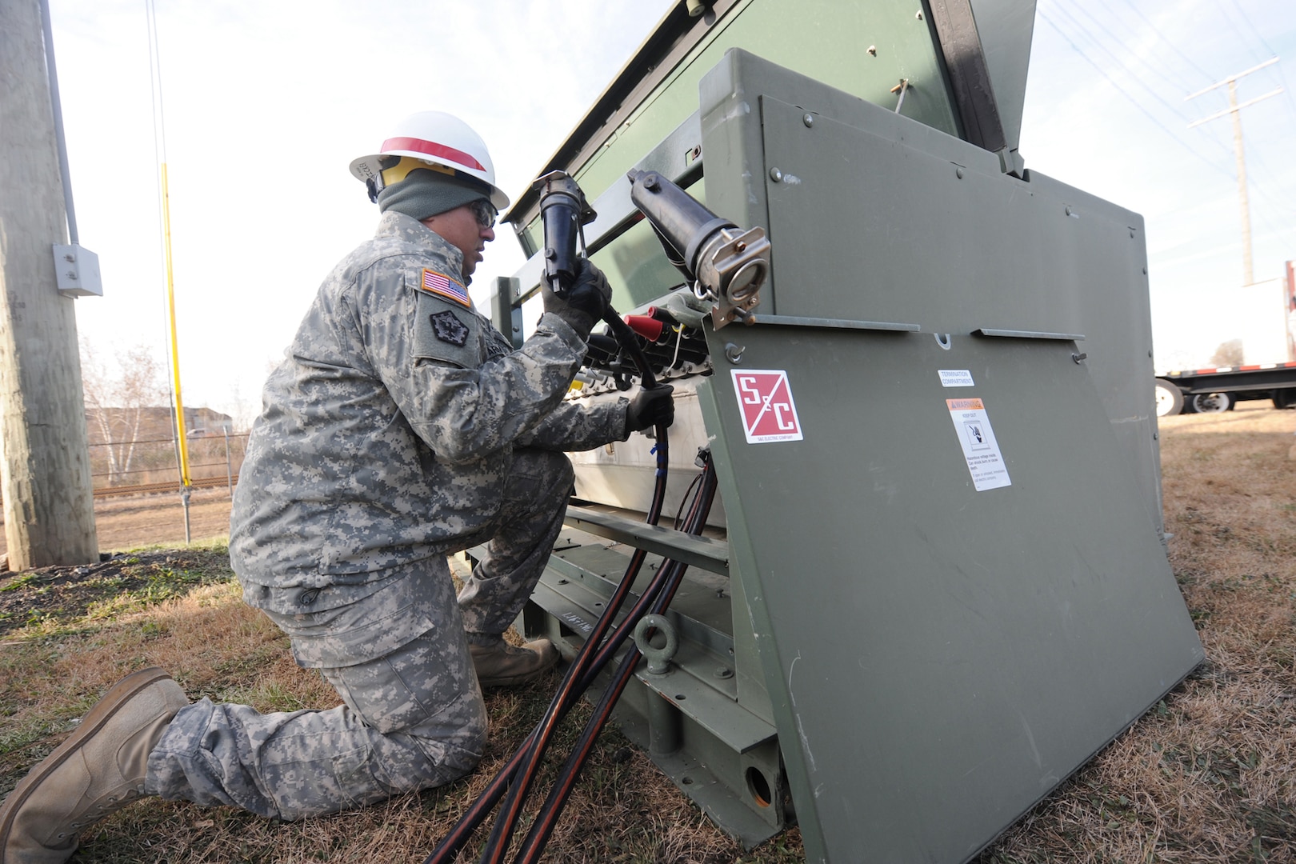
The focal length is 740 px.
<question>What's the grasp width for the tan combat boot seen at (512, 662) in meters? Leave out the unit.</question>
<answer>0.11</answer>
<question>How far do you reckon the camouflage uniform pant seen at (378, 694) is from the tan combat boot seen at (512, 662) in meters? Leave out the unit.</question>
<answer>0.43</answer>
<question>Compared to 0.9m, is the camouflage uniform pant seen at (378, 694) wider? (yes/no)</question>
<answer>No</answer>
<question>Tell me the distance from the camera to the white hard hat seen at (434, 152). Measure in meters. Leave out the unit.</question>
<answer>1.48</answer>
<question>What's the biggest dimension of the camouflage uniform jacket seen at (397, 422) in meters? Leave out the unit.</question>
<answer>0.73</answer>
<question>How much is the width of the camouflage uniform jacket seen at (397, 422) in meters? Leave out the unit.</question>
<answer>0.48</answer>
